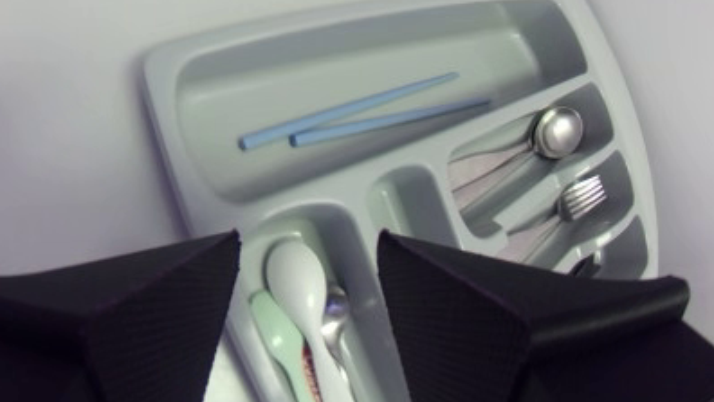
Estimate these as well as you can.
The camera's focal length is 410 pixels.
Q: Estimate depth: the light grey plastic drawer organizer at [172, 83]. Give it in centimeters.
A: 16.0
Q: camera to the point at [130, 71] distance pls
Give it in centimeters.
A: 18.0
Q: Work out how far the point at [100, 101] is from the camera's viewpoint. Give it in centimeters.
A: 17.0
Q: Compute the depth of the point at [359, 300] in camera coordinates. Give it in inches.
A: 8.0
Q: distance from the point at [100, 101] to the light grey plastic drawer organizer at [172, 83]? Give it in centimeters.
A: 4.8
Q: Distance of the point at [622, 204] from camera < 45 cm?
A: Yes.
